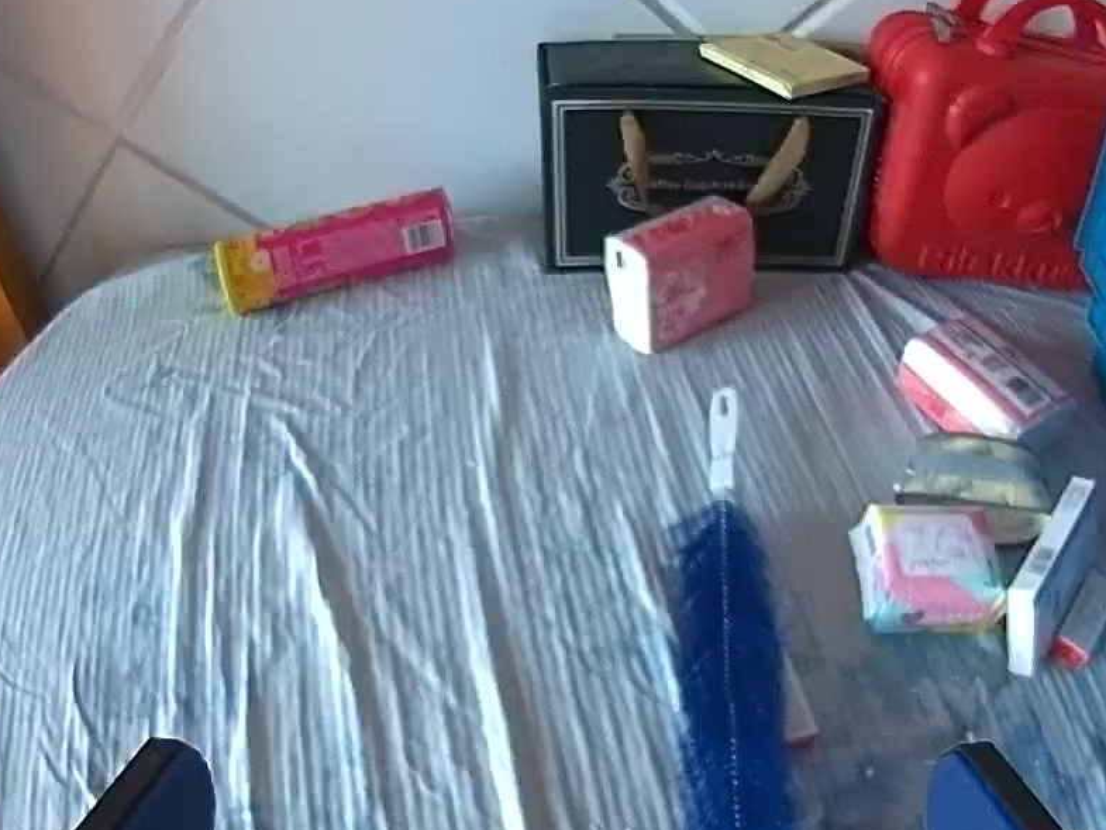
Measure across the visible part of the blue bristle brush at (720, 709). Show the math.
Physical span ≈ 6.3 cm
Endpoints: (680, 716), (789, 699)
Span in pixels = √((789 − 680)² + (716 − 699)²) = 110 px
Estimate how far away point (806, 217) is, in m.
0.72
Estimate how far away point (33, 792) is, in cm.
44.5
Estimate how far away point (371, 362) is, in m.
0.69
